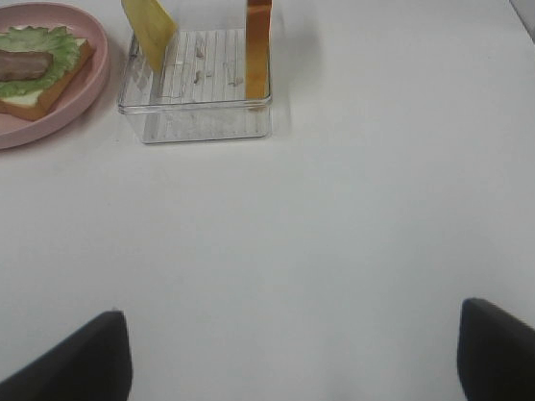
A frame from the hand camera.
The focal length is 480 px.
How far is the plate at [3, 130] from my fingertips?

43.7 centimetres

